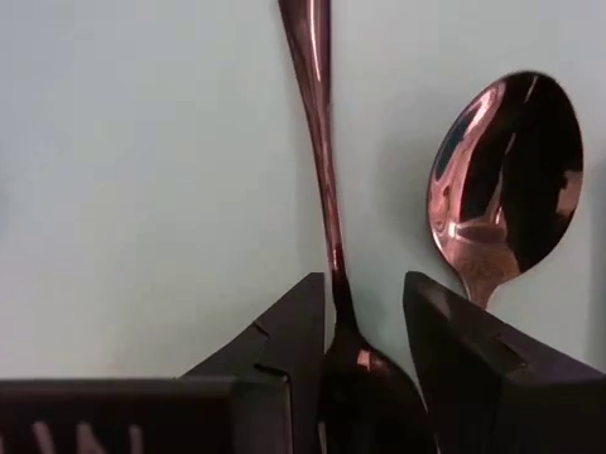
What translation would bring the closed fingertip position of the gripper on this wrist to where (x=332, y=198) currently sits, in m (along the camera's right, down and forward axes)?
(-0.010, -0.028, 0.008)

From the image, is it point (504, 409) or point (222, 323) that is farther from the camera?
point (222, 323)

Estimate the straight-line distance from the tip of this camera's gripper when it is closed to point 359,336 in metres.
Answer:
0.01

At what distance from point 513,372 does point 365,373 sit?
5.4 cm

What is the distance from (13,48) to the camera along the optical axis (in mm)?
143

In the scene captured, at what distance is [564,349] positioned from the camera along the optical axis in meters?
0.10

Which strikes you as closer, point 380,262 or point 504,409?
point 504,409

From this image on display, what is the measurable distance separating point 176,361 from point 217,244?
3.5cm

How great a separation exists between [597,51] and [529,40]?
1.9 cm

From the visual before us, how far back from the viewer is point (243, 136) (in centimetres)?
12.6

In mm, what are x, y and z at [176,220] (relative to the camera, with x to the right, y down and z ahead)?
(-37, -2, 126)

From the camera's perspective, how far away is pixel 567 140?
96 mm

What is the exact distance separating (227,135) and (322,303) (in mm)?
62

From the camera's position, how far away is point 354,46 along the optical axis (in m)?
0.12

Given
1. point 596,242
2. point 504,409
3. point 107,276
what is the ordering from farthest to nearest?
point 107,276, point 596,242, point 504,409

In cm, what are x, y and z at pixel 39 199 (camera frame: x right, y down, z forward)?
(-8.1, -0.8, 13.4)

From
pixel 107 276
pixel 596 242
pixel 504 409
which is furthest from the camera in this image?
pixel 107 276

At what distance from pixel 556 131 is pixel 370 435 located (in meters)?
0.09

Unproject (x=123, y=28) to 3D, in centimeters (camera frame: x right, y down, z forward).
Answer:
(-5.8, -6.4, 13.7)

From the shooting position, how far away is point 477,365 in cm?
6.5

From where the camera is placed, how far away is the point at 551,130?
0.10m

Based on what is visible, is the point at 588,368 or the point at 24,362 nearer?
the point at 588,368

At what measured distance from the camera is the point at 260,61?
12.8 cm

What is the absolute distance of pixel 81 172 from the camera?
0.13 m

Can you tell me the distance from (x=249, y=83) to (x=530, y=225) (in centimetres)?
9.0

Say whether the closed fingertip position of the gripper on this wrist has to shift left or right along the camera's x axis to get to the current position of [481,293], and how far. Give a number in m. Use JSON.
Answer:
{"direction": "right", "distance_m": 0.028}

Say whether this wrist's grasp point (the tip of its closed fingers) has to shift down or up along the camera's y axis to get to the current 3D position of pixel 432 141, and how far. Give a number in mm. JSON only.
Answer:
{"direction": "up", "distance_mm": 44}
